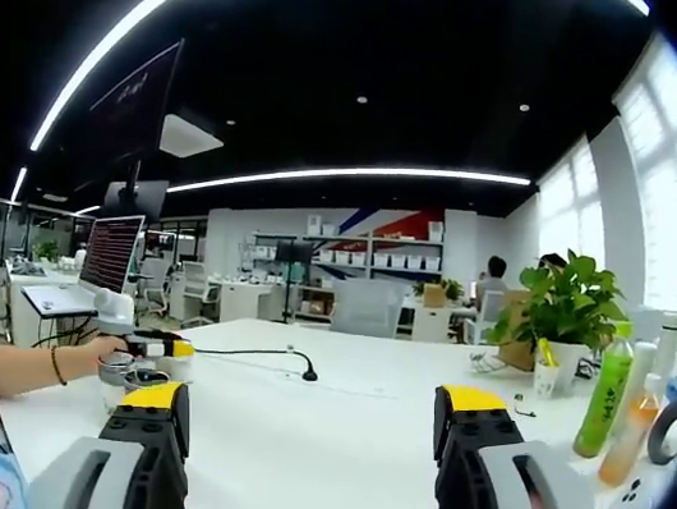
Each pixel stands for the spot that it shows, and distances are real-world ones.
| the point at (385, 319) distance from the point at (492, 215) | 4.54 m |
| deeper of the point at (432, 275) and the point at (192, 279) | the point at (432, 275) |
| the point at (357, 233) or the point at (466, 431) farther away | the point at (357, 233) |
